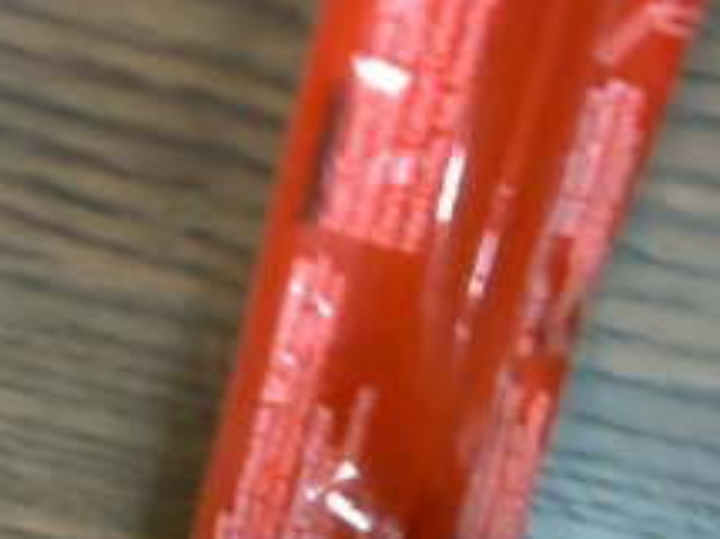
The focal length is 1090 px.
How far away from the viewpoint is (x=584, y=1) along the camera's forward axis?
0.270ft

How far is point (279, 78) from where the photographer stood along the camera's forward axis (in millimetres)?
92

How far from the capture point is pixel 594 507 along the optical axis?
11.0 cm

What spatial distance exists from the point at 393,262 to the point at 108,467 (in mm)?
38

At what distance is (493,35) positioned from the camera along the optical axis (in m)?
0.08

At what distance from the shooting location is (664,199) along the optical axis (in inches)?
3.92

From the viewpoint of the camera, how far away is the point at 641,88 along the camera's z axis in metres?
0.09

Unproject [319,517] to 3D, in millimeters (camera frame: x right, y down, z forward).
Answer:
(-3, 21, 90)

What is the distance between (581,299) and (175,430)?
0.04m

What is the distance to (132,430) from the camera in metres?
0.10

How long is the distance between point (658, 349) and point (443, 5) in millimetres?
43

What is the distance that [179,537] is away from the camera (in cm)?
10.6

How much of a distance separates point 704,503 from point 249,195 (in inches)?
2.18

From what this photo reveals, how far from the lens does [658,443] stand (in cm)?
10.8

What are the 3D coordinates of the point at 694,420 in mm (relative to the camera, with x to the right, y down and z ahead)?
(32, 15, 108)

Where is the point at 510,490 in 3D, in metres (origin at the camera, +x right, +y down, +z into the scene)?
(0.013, 0.019, 0.095)

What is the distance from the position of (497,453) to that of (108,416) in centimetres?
3.6

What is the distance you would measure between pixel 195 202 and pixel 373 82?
22 millimetres
